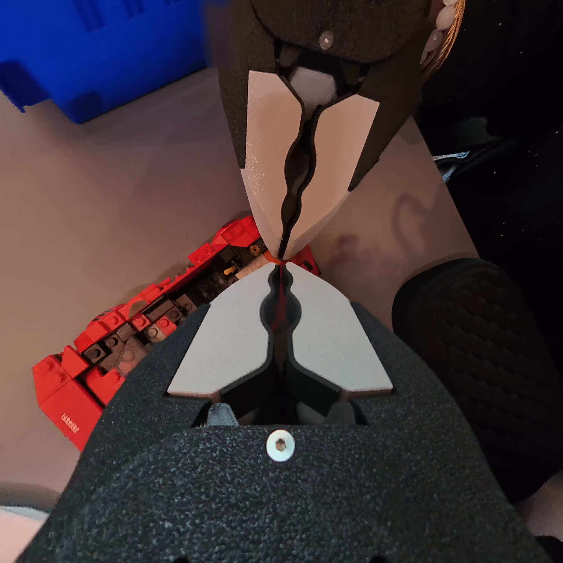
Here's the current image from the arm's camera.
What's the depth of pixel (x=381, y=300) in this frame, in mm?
197 millimeters.
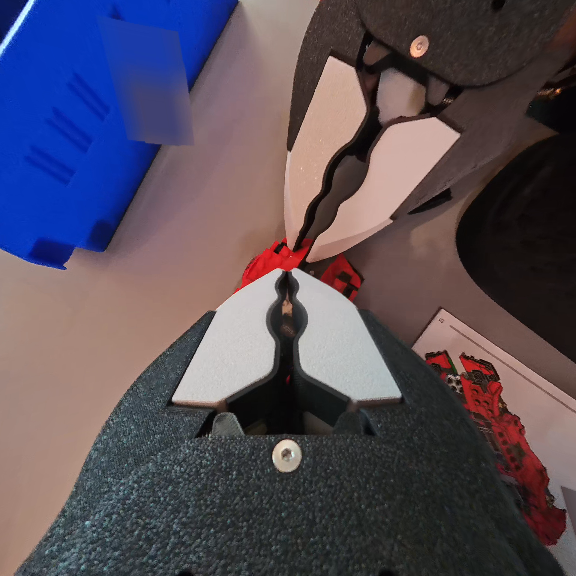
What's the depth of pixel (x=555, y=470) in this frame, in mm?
138 millimeters.
